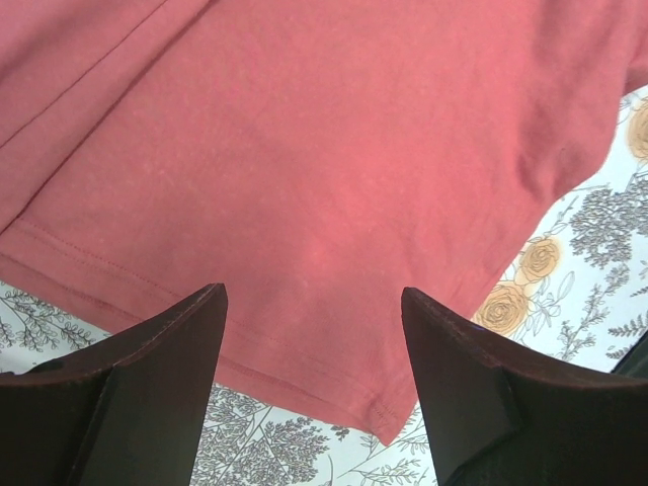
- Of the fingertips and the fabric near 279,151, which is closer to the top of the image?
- the fabric near 279,151
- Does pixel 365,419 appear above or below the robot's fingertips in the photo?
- below
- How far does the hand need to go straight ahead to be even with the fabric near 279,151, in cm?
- 9 cm
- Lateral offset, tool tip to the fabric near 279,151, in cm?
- left by 2 cm
